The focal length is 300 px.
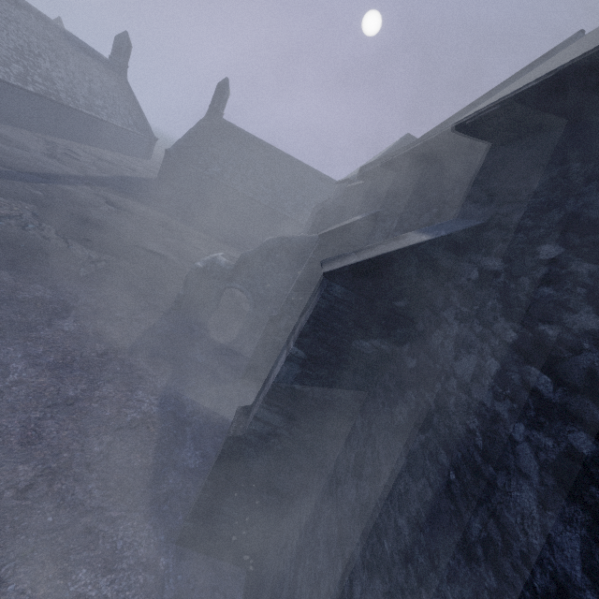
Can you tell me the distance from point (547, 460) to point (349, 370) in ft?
6.91

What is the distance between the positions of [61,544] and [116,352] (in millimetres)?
4243

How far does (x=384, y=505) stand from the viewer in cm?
248

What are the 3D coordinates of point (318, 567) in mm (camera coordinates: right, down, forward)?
(189, 2640, 2949)

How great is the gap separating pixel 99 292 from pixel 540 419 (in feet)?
35.7

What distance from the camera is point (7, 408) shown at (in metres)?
5.18

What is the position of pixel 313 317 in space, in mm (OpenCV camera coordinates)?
(150, 202, 3312)

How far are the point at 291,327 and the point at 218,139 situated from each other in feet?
111

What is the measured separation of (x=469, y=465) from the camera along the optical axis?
1.92m

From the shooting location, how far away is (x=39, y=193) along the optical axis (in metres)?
14.1

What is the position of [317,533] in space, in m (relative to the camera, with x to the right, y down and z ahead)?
(0.20, 2.54, 3.25)

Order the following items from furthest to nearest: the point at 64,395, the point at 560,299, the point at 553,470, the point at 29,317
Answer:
the point at 29,317 > the point at 64,395 > the point at 560,299 > the point at 553,470

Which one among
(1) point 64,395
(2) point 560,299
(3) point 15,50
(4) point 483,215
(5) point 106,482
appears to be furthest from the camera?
(3) point 15,50

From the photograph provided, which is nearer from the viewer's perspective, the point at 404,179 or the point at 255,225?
the point at 404,179

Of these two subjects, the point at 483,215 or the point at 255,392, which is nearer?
the point at 483,215

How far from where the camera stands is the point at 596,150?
209 cm

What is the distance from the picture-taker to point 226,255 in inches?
768

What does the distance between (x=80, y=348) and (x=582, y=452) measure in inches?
340

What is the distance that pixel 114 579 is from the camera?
3943 mm

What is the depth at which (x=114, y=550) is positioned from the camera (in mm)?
4195

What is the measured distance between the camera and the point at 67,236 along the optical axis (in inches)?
460

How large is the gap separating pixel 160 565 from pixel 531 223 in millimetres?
6138

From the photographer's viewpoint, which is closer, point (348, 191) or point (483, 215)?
point (483, 215)
